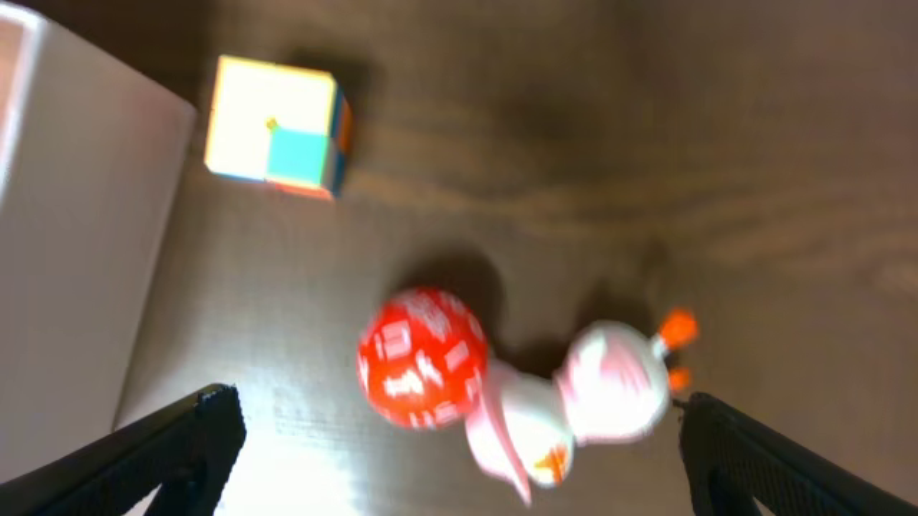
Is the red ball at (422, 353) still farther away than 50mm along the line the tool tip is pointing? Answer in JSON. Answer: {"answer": true}
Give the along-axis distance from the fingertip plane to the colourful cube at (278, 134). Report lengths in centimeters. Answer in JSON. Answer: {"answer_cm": 13.5}
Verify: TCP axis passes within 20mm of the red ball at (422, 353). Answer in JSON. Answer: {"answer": false}
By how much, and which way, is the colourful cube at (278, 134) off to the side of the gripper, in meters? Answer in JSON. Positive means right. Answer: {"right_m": -0.078}
